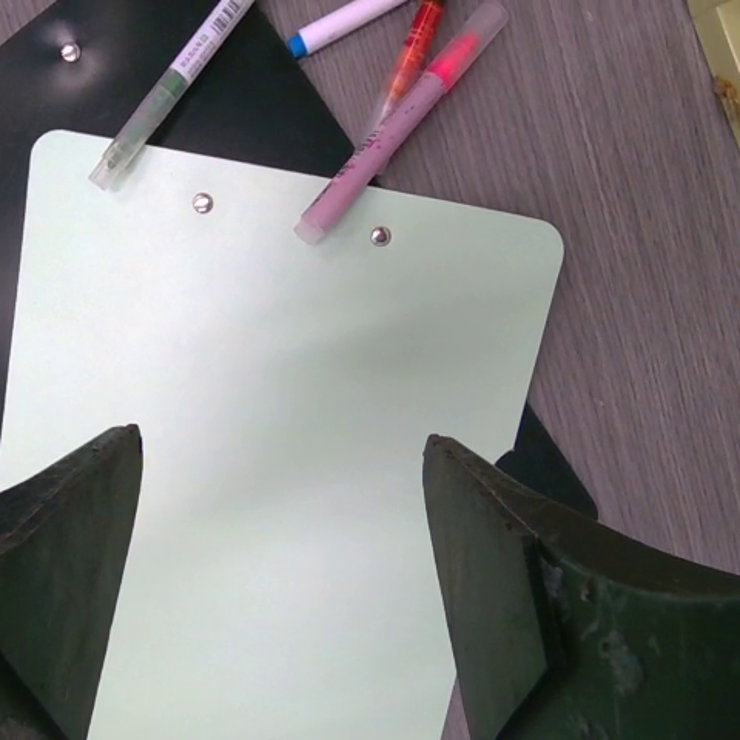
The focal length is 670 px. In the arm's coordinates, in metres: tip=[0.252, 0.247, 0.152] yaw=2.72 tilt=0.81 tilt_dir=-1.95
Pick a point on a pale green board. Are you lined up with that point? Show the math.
Pale green board: at (289, 355)
Where the gripper would land if lowered straight down: (296, 387)
Gap right in the picture ≈ -0.003 m
Gap up in the picture ≈ 0.014 m
Picture right, in the arm's axes = (cos(yaw), sin(yaw)) = (cos(2.72), sin(2.72)) = (-0.912, 0.409)
Picture up, in the arm's axes = (-sin(yaw), cos(yaw)) = (-0.409, -0.912)
Move = gap right · picture right + gap up · picture up = -0.003 · (-0.912, 0.409) + 0.014 · (-0.409, -0.912) = (-0.003, -0.014) m
Goal = tip + move = (0.252, 0.247) + (-0.003, -0.014) = (0.249, 0.233) m
Length of the move = √((-0.003)² + (-0.014)²) = 0.014 m
Lined up (within 0.02 m)? 0.014 < 0.02, so yes
